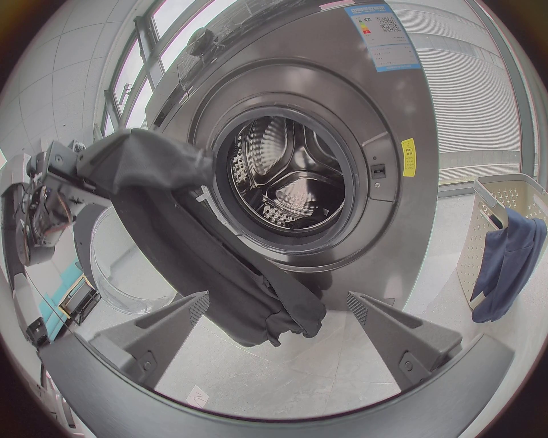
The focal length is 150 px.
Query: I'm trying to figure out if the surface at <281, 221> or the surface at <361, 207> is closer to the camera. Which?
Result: The surface at <361, 207>.
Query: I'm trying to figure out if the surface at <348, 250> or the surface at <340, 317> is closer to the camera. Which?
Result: The surface at <348, 250>.
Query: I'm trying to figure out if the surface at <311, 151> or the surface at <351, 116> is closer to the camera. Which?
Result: The surface at <351, 116>.
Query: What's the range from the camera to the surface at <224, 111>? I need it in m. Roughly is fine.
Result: About 0.23 meters from the camera.
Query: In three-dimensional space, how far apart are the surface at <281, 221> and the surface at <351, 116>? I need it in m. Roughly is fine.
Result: roughly 0.41 meters
